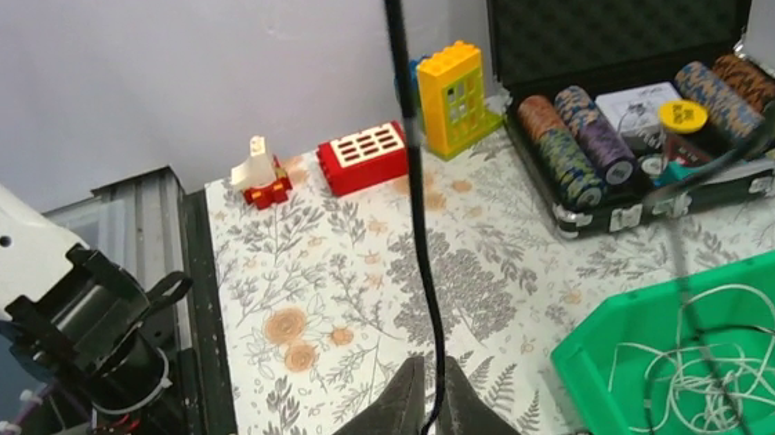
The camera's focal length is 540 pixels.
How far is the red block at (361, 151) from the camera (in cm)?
63.2
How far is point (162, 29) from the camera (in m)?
0.564
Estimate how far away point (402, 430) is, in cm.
9.3
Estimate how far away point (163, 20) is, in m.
0.559
